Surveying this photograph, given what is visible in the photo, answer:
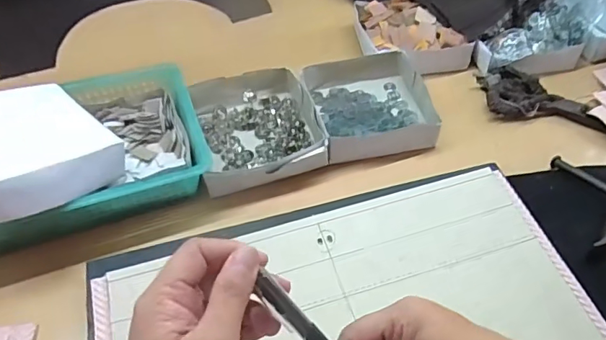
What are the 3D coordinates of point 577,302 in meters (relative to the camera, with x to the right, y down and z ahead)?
(0.232, 0.112, 0.386)

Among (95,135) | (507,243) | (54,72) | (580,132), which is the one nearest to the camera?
(507,243)

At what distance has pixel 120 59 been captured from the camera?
67.7cm

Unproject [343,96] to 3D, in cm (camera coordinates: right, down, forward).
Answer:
(5.2, -8.9, 60.5)

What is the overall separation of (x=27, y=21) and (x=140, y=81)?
0.926ft

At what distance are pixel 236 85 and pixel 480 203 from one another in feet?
1.023

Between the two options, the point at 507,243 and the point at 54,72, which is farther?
the point at 54,72

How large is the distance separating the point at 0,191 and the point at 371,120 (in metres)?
0.370

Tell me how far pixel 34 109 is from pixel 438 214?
0.388m

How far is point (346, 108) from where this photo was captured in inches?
23.35

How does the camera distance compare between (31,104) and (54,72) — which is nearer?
(31,104)

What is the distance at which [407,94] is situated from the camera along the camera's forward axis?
1.960ft

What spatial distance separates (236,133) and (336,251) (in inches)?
8.22

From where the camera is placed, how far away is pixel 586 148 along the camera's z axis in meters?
0.534

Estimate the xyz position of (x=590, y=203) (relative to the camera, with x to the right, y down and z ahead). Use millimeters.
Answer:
(292, 34, 469)

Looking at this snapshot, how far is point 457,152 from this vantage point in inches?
21.58

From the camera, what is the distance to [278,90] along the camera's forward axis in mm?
597

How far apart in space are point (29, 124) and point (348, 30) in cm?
40.3

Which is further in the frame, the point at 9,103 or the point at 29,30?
the point at 29,30

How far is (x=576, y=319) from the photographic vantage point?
380mm

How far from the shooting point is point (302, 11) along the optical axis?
0.726 m

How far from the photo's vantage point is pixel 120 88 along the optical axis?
55.9 centimetres

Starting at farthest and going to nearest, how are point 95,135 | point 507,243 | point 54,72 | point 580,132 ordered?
point 54,72, point 580,132, point 95,135, point 507,243
